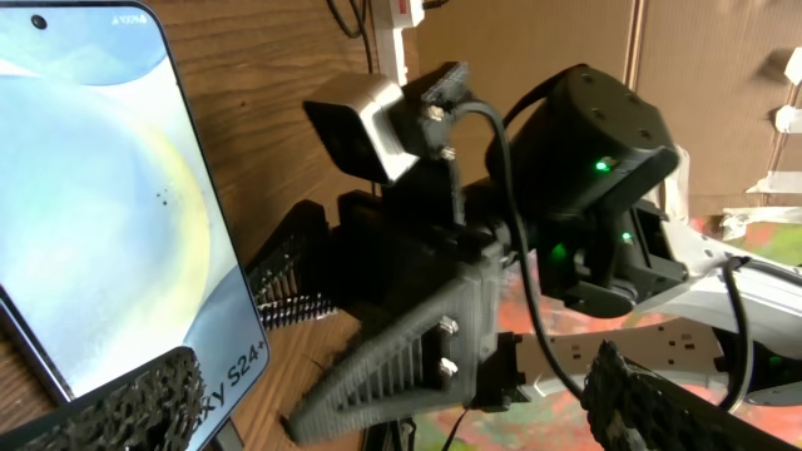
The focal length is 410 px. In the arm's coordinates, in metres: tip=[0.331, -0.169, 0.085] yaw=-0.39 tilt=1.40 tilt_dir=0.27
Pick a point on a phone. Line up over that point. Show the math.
Phone: at (123, 286)
Where the gripper would land: (76, 355)
Offset right in the picture ≈ 0.012 m
Offset up in the picture ≈ 0.020 m
Picture right, in the arm's axes = (cos(yaw), sin(yaw)) = (cos(-0.39), sin(-0.39)) = (0.925, -0.380)
Picture up, in the arm's axes = (-sin(yaw), cos(yaw)) = (0.380, 0.925)
Move = offset right · picture right + offset up · picture up = 0.012 · (0.925, -0.380) + 0.020 · (0.380, 0.925) = (0.019, 0.014) m
Goal = tip + move = (0.331, -0.169) + (0.019, 0.014) = (0.350, -0.155) m
Length of the move = √(0.019² + 0.014²) = 0.024 m
Lined up already (within 0.02 m)? 0.024 ≥ 0.02, so no
